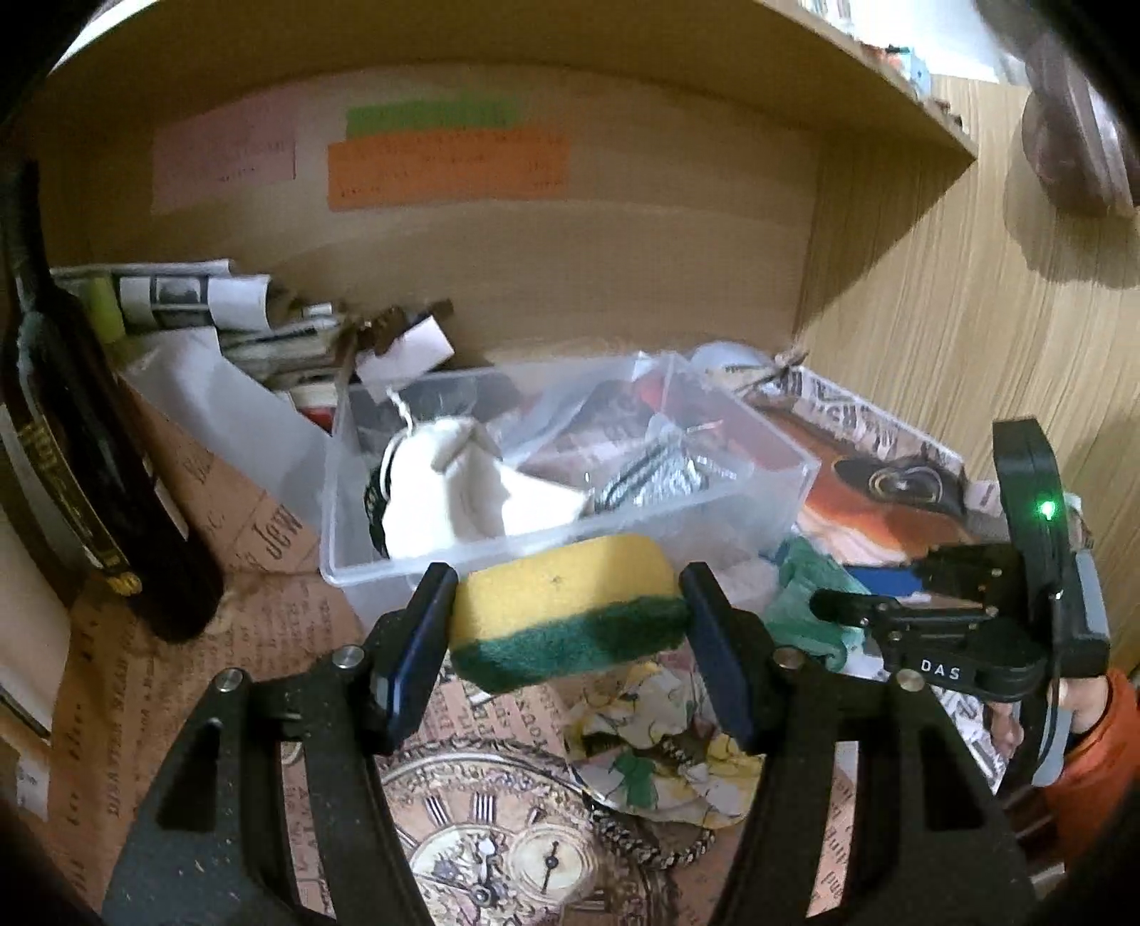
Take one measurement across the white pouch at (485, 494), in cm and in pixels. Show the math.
Real span ≈ 9.9 cm
Endpoints: (377, 473), (582, 513)
Span in the image = √((582 - 377)² + (513 - 473)²) = 209 px
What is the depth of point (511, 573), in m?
0.115
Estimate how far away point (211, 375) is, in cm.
19.2
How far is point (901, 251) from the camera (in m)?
0.316
